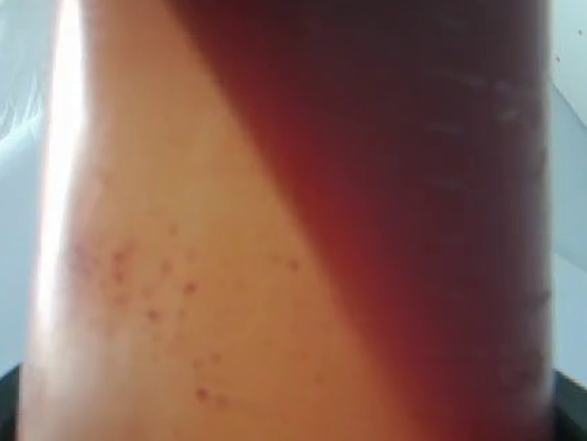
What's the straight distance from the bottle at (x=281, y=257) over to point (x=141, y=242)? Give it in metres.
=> 0.015 metres
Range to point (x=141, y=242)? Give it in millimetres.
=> 70 millimetres
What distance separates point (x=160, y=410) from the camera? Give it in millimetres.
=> 69 millimetres
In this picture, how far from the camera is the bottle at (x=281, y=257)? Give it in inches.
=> 2.7 inches
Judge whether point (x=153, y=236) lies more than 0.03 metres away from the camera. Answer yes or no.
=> Yes
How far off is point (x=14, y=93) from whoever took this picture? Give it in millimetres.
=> 501 millimetres
